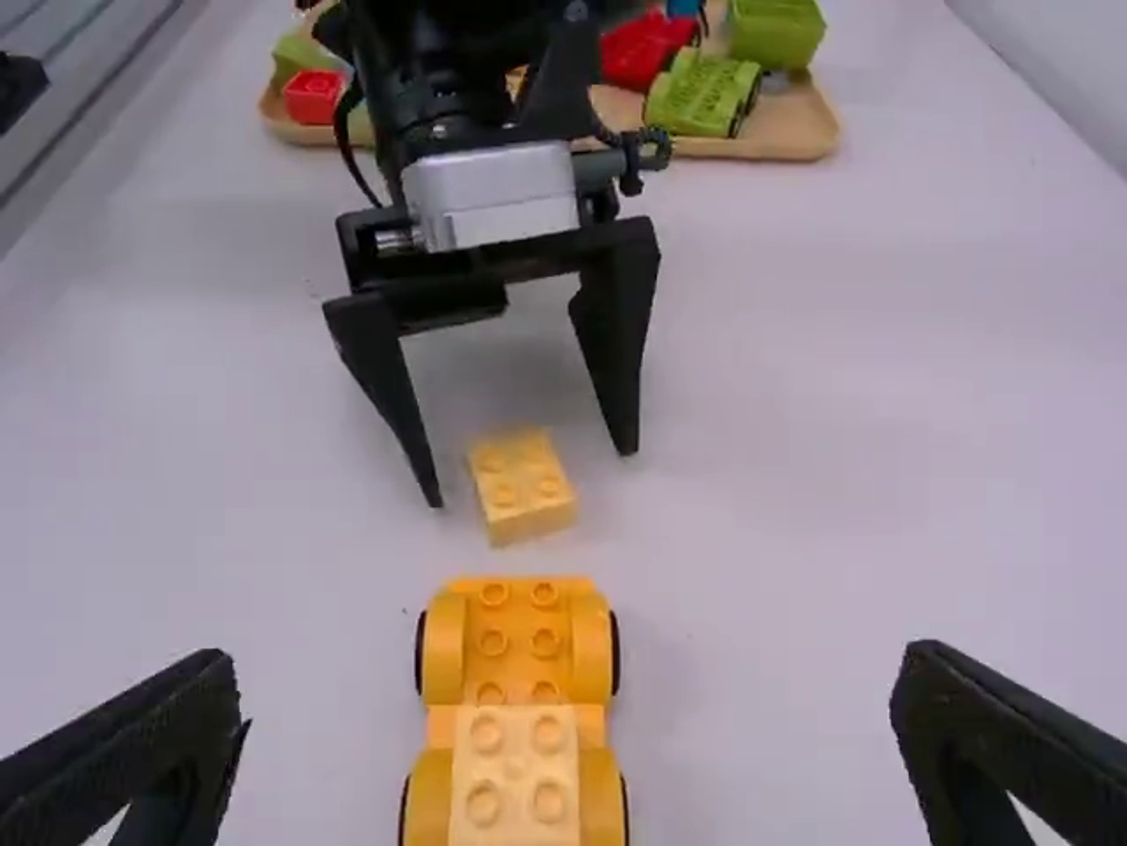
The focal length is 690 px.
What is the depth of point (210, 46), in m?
0.517
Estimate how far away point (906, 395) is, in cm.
31.9
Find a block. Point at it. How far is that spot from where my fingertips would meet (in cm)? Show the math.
Where the fingertips would meet: pixel (570, 684), depth: about 9.5 cm
Block: pixel (525, 494), depth: about 25.4 cm
Ahead = object depth - fingertip depth = 25.4 - 9.5 = 15.9 cm
Right of the fingertips: about -1.5 cm
Down from the fingertips: about -1.2 cm
Distance = sqrt(ahead^2 + right^2 + down^2) = sqrt(15.9^2 + (-1.5)^2 + (-1.2)^2) = 16.0 cm
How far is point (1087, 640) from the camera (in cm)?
24.6
